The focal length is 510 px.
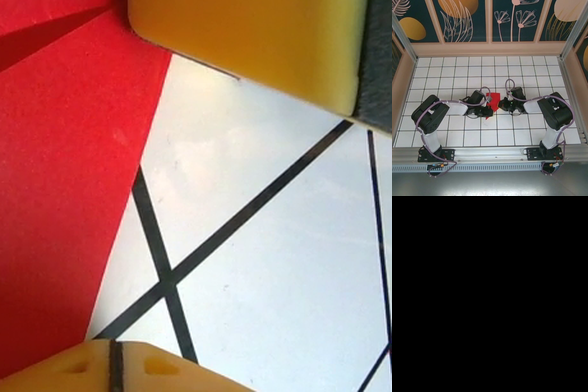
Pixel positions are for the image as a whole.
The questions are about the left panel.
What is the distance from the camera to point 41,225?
79 mm

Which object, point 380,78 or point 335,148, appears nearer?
point 380,78

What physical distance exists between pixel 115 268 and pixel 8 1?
0.166ft

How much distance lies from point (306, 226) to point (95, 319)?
7.7cm

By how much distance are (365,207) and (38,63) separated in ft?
0.440

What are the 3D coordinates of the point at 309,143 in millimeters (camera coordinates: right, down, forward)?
(31, -14, 145)

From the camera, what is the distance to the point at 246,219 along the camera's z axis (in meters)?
0.127

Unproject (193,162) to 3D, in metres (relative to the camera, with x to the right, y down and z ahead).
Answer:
(-0.001, -0.007, 0.109)

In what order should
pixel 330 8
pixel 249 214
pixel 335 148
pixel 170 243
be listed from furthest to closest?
pixel 335 148, pixel 249 214, pixel 170 243, pixel 330 8

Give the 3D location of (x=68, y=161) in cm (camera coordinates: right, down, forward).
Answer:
(-2.1, -0.6, 8.2)

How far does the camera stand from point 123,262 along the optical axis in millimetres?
96

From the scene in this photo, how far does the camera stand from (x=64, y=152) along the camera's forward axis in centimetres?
8.1

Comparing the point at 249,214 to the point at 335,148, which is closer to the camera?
the point at 249,214

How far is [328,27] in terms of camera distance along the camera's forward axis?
0.217ft

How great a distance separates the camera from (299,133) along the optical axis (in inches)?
5.55

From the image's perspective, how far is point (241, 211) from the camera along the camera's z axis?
12.5 centimetres

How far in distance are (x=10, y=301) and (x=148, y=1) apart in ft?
0.174

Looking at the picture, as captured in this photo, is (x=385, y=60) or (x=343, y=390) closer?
(x=385, y=60)

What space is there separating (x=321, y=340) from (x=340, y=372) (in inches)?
0.88

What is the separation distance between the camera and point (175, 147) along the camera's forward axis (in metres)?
0.104

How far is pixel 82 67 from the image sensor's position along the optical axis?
8.2cm

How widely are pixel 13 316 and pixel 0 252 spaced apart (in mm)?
11

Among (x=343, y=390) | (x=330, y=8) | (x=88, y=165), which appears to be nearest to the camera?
(x=330, y=8)
